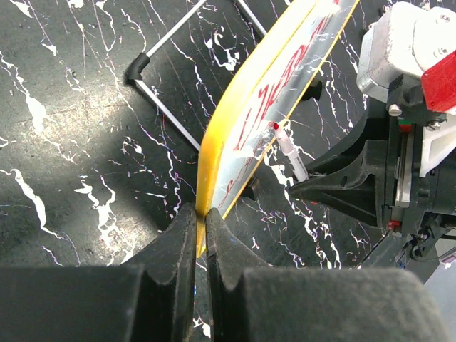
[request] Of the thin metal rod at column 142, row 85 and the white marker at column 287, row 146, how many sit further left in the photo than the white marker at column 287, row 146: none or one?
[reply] one
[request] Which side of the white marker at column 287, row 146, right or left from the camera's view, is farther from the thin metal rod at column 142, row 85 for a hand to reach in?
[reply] right
